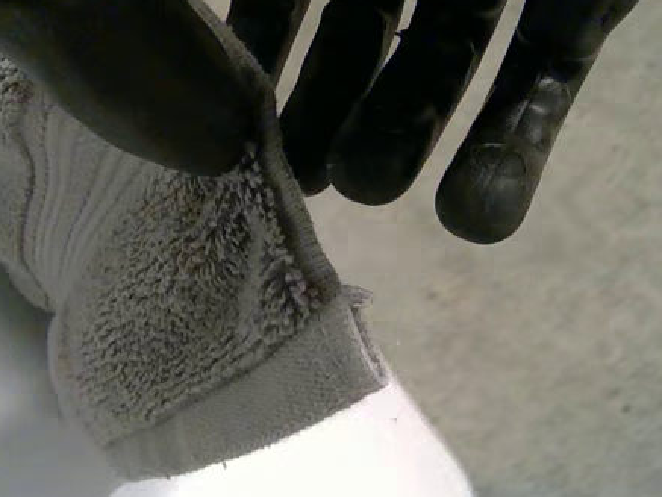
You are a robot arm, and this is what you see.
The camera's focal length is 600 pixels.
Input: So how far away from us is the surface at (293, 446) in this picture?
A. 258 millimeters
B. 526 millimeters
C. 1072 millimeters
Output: B
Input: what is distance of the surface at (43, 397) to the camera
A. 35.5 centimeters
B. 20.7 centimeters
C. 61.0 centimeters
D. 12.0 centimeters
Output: A
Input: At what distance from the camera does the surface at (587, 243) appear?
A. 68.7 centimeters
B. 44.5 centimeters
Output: A
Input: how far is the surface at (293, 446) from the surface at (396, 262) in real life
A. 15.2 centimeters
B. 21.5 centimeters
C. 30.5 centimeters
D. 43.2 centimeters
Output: C
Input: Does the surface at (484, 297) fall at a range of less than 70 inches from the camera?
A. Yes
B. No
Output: A
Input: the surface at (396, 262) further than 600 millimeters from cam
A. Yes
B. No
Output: A
